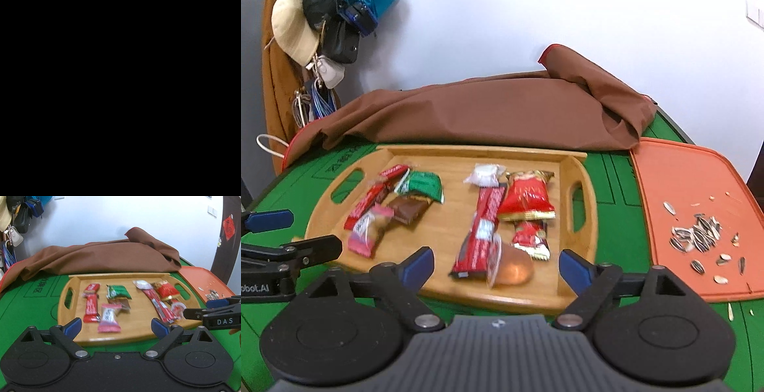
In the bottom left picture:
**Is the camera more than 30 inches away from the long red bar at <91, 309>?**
No.

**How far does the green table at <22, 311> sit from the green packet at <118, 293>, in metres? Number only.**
0.292

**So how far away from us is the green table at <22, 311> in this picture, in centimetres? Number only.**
26.0

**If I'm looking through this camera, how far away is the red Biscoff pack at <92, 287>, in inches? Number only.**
13.1

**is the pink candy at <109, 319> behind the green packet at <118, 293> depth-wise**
No.

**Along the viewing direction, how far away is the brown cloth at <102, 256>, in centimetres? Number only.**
45.3

